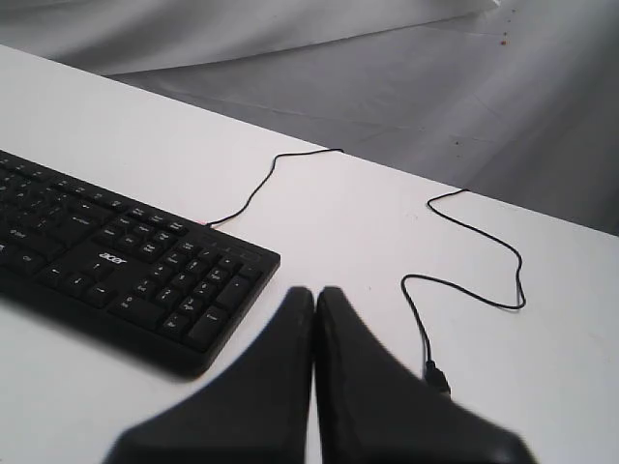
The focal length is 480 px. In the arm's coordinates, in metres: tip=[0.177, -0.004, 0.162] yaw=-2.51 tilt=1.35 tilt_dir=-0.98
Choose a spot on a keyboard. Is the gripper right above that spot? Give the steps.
Keyboard: at (145, 279)
Spot straight below the gripper: below the picture
Error right in the picture ≈ -0.091 m
Error up in the picture ≈ 0.192 m
Picture right, in the arm's axes = (cos(yaw), sin(yaw)) = (cos(-2.51), sin(-2.51)) = (-0.807, -0.590)
Picture up, in the arm's axes = (-sin(yaw), cos(yaw)) = (0.590, -0.807)
Move = error right * picture right + error up * picture up = -0.091 * (-0.807, -0.590) + 0.192 * (0.590, -0.807) = (0.187, -0.101) m
Goal = tip + move = (0.177, -0.004) + (0.187, -0.101) = (0.364, -0.105) m
Length of the move = sqrt(0.187^2 + (-0.101)^2) = 0.213 m
Lined up (within 0.02 m)? 0.213 >= 0.02, so no
